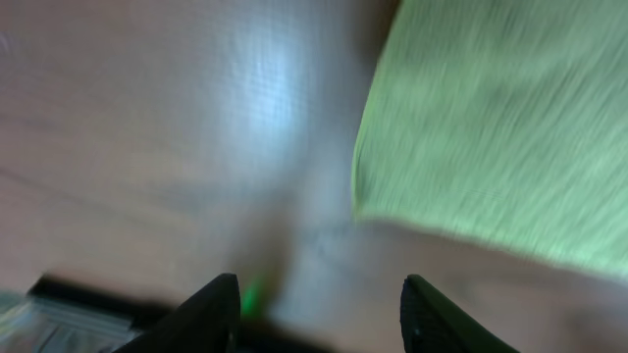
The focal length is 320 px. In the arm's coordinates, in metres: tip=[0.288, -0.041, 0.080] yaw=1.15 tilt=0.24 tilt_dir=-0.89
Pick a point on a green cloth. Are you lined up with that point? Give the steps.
Green cloth: at (492, 157)
Spot straight below the gripper: (334, 133)
Error right in the image: about 0.082 m
Error up in the image: about -0.006 m
Image right, in the arm's axes = (cos(yaw), sin(yaw)) = (cos(1.15), sin(1.15)) = (0.408, 0.913)
Image up, in the arm's axes = (-sin(yaw), cos(yaw)) = (-0.913, 0.408)
Move = error right * image right + error up * image up = 0.082 * (0.408, 0.913) + (-0.006) * (-0.913, 0.408) = (0.039, 0.072) m
New position = tip + move = (0.288, -0.041) + (0.039, 0.072) = (0.327, 0.031) m
Length of the move = sqrt(0.039^2 + 0.072^2) = 0.082 m
Lined up (within 0.02 m)? 0.082 >= 0.02, so no
